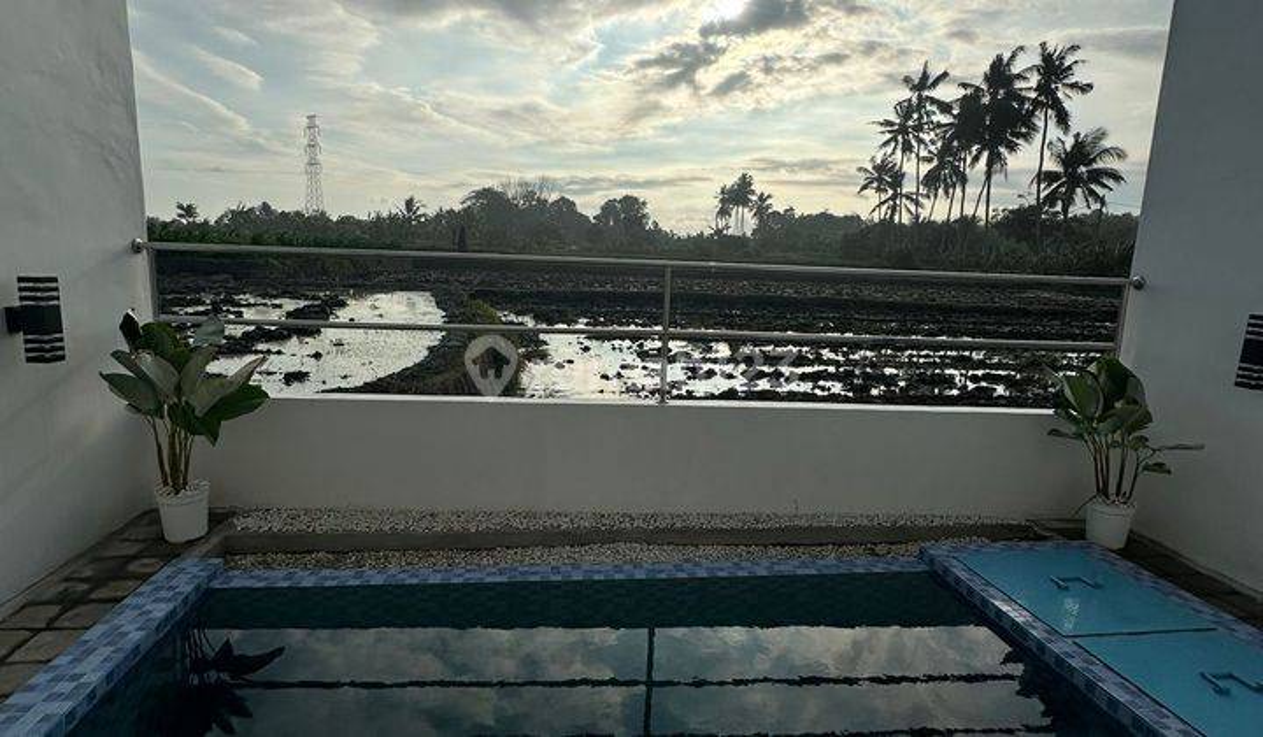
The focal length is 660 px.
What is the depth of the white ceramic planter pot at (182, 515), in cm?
261.9
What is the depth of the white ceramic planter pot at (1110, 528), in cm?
290.2
